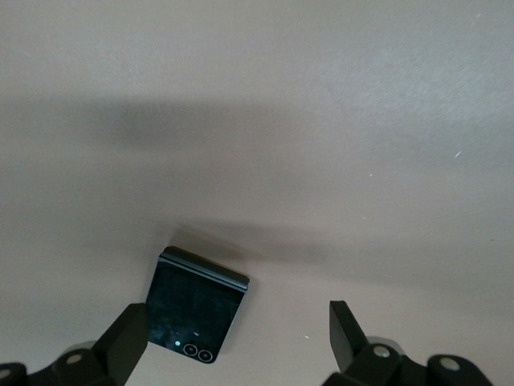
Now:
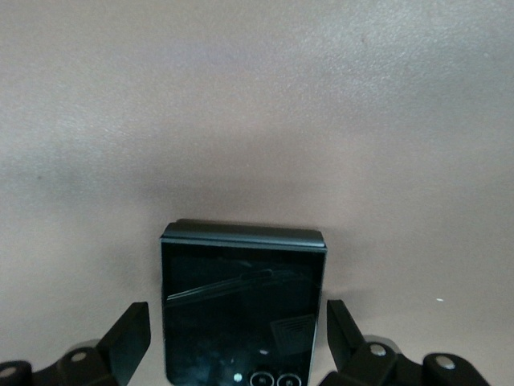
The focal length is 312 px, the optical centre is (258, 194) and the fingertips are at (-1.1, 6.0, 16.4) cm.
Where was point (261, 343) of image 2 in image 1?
[196, 329]
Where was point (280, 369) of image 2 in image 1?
[203, 346]
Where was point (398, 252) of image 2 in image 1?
[289, 303]
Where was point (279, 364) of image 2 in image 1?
[203, 343]
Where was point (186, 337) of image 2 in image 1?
[156, 312]
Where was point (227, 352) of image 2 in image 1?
[176, 327]
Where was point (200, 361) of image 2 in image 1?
[159, 327]
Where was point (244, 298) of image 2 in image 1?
[194, 301]
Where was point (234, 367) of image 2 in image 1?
[177, 336]
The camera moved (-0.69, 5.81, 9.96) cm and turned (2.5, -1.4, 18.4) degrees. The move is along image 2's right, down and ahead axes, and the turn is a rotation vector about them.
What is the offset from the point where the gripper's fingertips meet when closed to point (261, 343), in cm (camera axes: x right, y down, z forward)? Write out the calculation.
Same point in image 1: (196, 329)
Lens distortion: small
Without the rotation = (196, 329) rotated by (-2.5, 1.4, -18.4) degrees = (251, 357)
Shift in y = 357 - 343 = 14 px
Pixels from centre = 357 - 194 = 163 px
Depth = (focal length * move down - pixels from centre * move ahead) / shift = (312 * 5.81 - 163 * 9.96) / 14 = (1812.72 - 1623.48) / 14 = 189.24 / 14 = 13.5 cm
Right of the camera = (x - centre x) * depth / focal length = (261 - 258) * 13.5 / 312 = 0.1 cm
Down from the camera = (y - centre y) * depth / focal length = (343 - 194) * 13.5 / 312 = 6.4 cm
Offset = (right, down, depth) - fingertips = (0.1, 6.4, 13.5) - (-1.1, 6.0, 16.4) = (1.2, 0.4, -2.9) cm
Between the fingers? maybe
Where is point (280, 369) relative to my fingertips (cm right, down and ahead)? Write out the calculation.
Same point in image 1: (203, 346)
Lens distortion: small
Without the rotation = (203, 346) rotated by (-2.5, 1.4, -18.4) degrees = (263, 371)
Shift in x = 263 - 280 = -17 px
Pixels from centre = 263 - 258 = 5 px
Depth = (focal length * move right - pixels from centre * move ahead) / shift = (312 * (-0.69) - 5 * 9.96) / (-17) = (-215.28 - 49.8) / (-17) = -265.08 / (-17) = 15.6 cm
Right of the camera = (x - centre x) * depth / focal length = (280 - 258) * 15.6 / 312 = 1.1 cm
Down from the camera = (y - centre y) * depth / focal length = (369 - 194) * 15.6 / 312 = 8.8 cm
Offset = (right, down, depth) - fingertips = (1.1, 8.8, 15.6) - (-1.1, 6.0, 16.4) = (2.2, 2.8, -0.8) cm
Between the fingers? no
